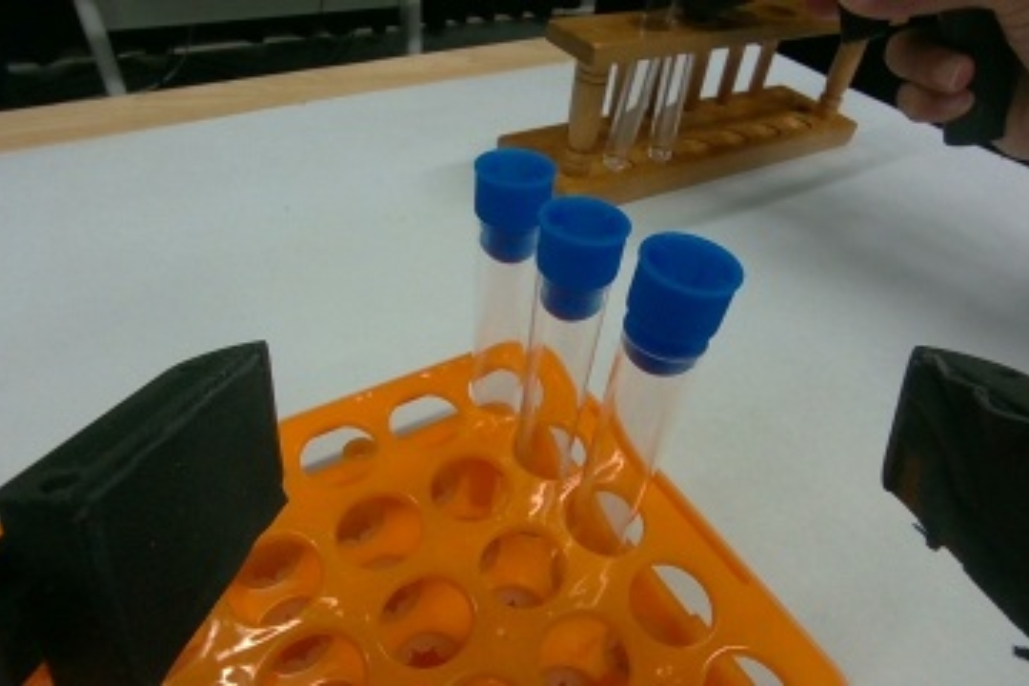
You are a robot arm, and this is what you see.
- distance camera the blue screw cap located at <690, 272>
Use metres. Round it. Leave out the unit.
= 0.10
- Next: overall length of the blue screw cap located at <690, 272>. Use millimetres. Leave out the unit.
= 22
